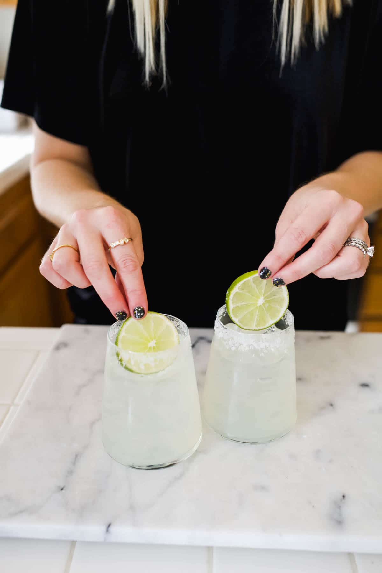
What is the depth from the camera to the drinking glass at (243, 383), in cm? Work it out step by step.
Opposite edges: (225, 306), (225, 438)
Actual span across the view ≈ 15.9 cm
Apparent span = 438 - 306 = 132 px
Focal length ≈ 470 px
Distance = focal length · actual span / apparent span = 470 · 15.9 / 132 = 56.6 cm
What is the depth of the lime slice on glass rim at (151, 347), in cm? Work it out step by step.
Opposite edges: (115, 343), (179, 343)
Actual span across the view ≈ 7.0 cm
Apparent span = 179 - 115 = 64 px
Distance = focal length · actual span / apparent span = 470 · 7.0 / 64 = 51.4 cm
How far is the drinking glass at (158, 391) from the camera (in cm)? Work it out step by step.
Opposite edges: (152, 313), (151, 469)
Actual span across the view ≈ 17.6 cm
Apparent span = √((152 - 151)² + (469 - 313)²) = 156 px
Distance = focal length · actual span / apparent span = 470 · 17.6 / 156 = 53.0 cm
